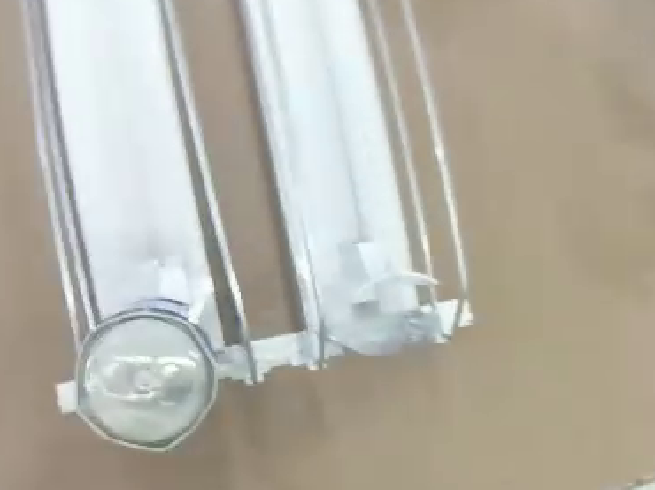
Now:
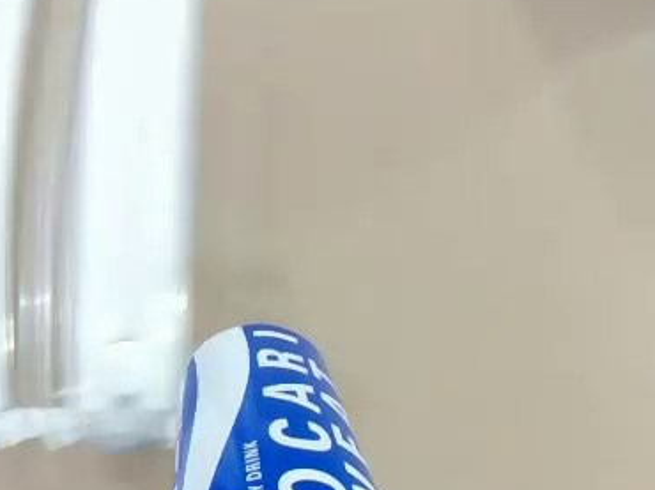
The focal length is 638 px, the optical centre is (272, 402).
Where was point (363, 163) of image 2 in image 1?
[543, 49]
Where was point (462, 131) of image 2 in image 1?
[613, 18]
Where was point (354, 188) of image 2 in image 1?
[541, 73]
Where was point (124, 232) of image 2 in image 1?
[341, 131]
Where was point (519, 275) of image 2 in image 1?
out of view
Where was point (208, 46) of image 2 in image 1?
out of view
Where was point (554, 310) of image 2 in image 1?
out of view
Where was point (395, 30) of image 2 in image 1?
out of view
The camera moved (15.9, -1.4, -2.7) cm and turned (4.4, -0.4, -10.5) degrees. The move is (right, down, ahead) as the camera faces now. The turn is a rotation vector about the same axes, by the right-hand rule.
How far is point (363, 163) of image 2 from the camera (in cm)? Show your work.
Same point in image 1: (543, 49)
Lens distortion: too large to triangulate
Depth ≈ 39.2 cm
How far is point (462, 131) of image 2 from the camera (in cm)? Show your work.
Same point in image 1: (613, 18)
Lens distortion: too large to triangulate
Depth ≈ 39.4 cm
